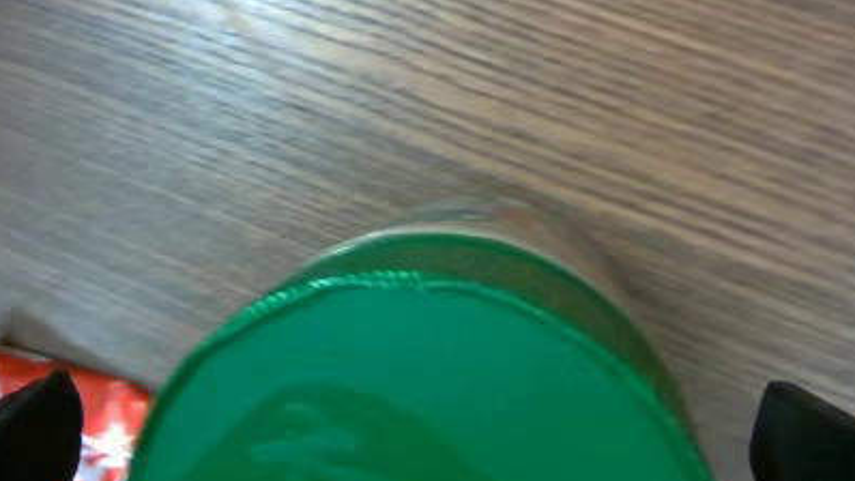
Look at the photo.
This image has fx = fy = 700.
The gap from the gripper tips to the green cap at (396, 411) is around 1.0 in.
